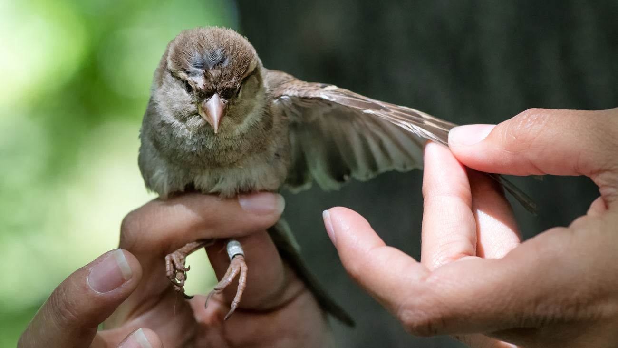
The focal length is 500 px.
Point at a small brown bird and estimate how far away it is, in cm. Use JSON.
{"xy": [265, 139], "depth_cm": 13.4}
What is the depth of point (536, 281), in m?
0.081
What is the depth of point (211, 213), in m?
0.130
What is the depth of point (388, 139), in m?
0.139
